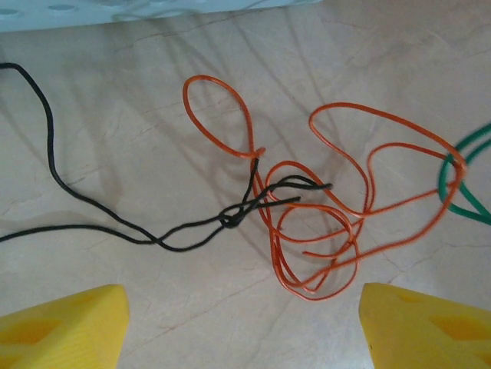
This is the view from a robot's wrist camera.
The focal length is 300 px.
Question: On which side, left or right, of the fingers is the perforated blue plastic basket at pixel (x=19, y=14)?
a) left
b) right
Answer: a)

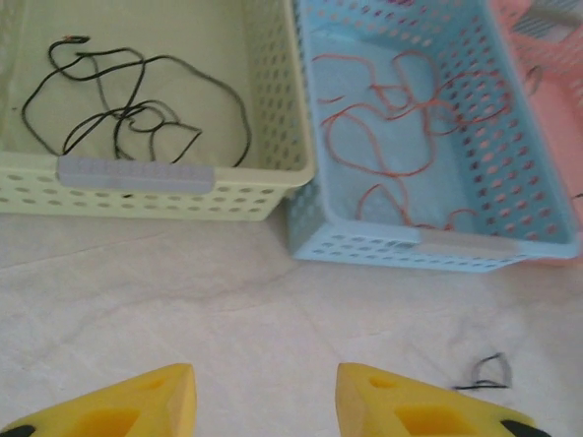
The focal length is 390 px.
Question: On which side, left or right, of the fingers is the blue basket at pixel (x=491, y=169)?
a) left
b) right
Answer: b)

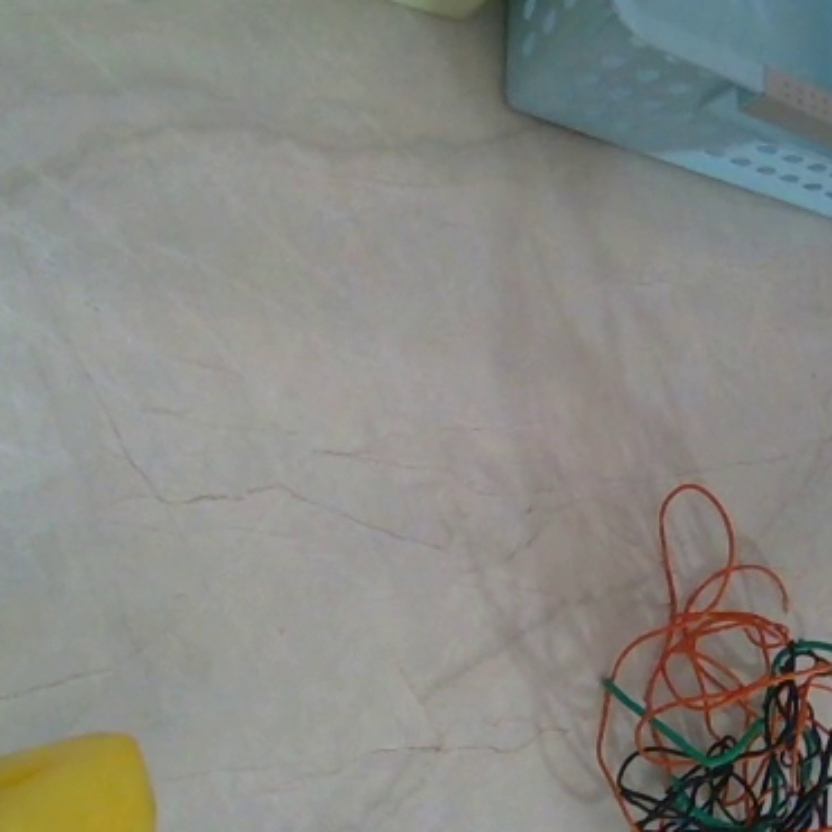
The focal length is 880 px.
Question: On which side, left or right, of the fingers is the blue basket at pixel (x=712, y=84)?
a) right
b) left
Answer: a)

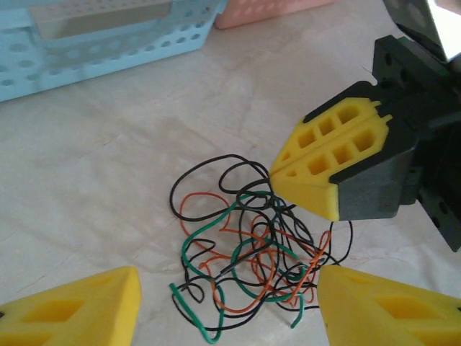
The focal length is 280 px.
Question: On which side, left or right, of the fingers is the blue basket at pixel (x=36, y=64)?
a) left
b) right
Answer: a)

